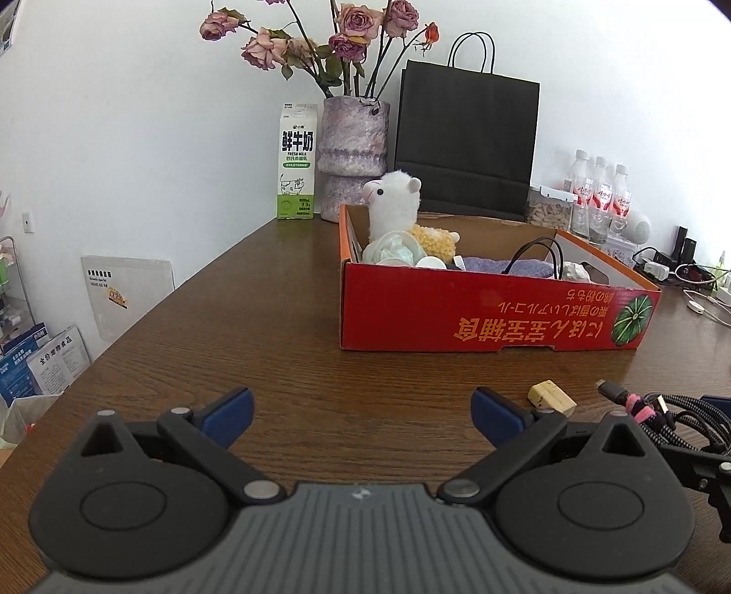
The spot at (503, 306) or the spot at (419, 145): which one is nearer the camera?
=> the spot at (503, 306)
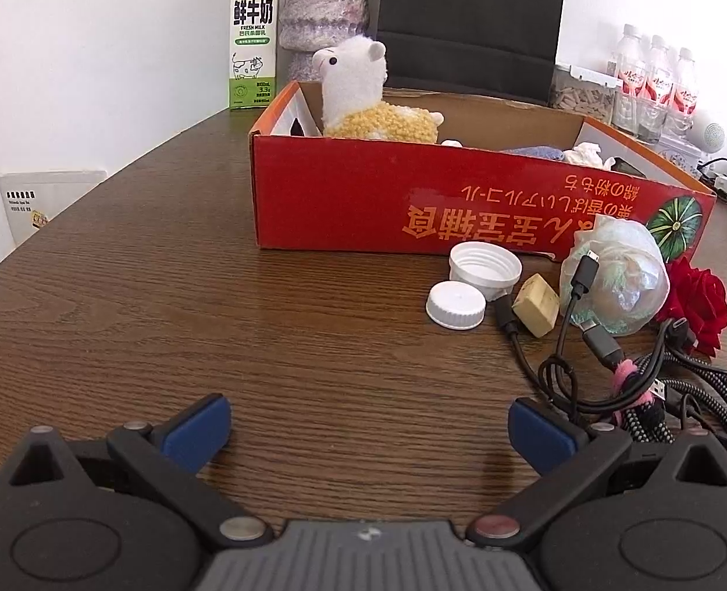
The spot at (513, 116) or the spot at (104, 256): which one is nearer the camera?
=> the spot at (104, 256)
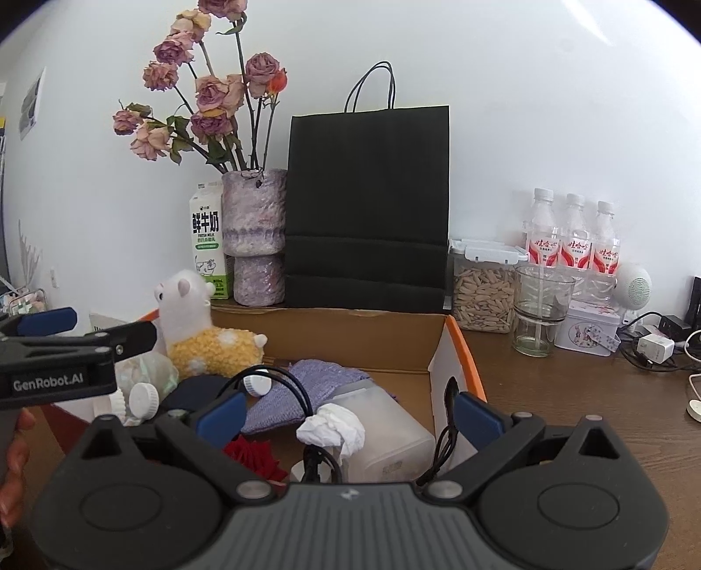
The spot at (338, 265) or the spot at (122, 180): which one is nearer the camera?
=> the spot at (338, 265)
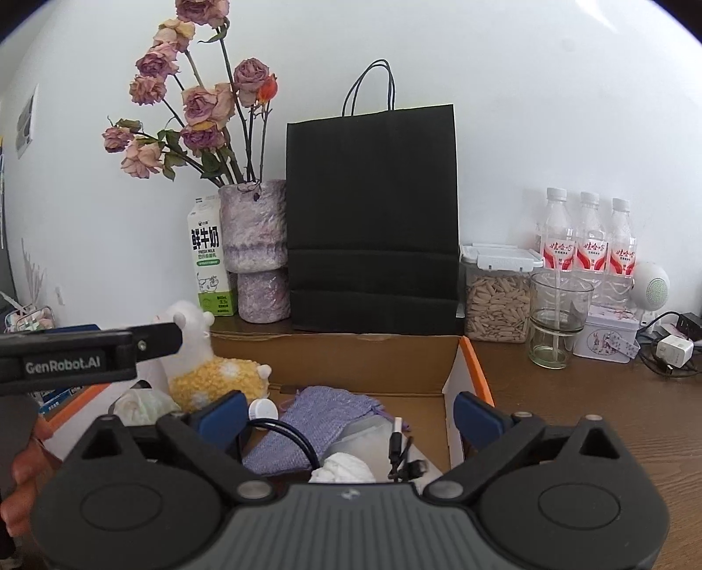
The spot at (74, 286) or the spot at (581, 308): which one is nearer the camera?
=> the spot at (581, 308)
